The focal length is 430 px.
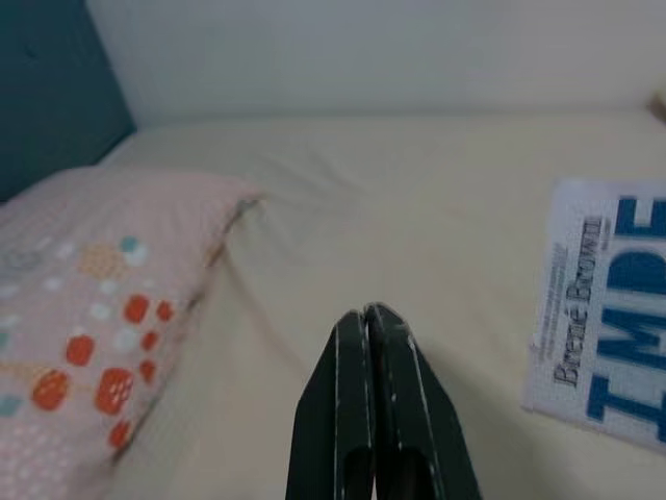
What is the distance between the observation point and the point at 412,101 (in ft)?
3.20

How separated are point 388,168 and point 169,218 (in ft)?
1.37

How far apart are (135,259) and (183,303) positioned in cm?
8.0

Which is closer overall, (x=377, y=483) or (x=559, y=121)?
(x=377, y=483)

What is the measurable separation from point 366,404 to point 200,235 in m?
0.58

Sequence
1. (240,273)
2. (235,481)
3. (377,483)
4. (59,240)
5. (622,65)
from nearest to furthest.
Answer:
(377,483)
(235,481)
(59,240)
(240,273)
(622,65)

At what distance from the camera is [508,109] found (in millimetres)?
972

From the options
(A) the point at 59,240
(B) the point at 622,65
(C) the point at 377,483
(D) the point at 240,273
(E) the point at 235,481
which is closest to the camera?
(C) the point at 377,483

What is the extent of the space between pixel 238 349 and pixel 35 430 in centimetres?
21.6

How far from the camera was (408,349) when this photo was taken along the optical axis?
0.276 feet

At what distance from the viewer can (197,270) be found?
57.9cm

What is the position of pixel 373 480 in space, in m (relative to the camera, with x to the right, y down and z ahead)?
(0.006, 0.038, 0.070)

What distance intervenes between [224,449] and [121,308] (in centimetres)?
19.2

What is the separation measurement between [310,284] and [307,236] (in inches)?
4.30

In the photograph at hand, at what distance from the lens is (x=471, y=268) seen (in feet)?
1.98

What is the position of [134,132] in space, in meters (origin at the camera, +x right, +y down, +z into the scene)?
(-0.501, -0.289, 1.049)

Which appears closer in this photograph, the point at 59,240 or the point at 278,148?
the point at 59,240

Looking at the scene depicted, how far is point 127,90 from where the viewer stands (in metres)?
1.01

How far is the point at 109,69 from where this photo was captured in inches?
38.04

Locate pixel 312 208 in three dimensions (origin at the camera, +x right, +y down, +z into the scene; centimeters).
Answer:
(-4.2, -7.0, 74.2)

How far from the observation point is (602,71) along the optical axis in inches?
35.62

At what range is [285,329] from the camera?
0.55 m
